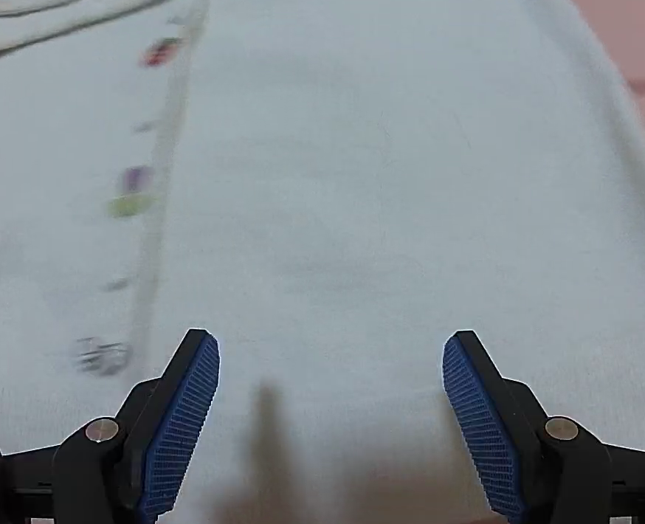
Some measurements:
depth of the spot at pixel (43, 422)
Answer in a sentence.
From where the picture was taken, the spot at pixel (43, 422) is about 0.15 m away.
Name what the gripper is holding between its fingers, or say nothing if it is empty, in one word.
Nothing
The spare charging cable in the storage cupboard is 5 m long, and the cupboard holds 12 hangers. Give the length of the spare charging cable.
The spare charging cable is 5 m long.
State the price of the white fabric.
Can't tell from the photo.
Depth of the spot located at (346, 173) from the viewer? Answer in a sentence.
From where the picture was taken, the spot located at (346, 173) is about 0.17 m away.
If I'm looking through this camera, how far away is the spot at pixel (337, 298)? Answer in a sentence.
The spot at pixel (337, 298) has a depth from the camera of 0.15 m.
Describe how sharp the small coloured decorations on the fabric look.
The small coloured decorations look blurry.
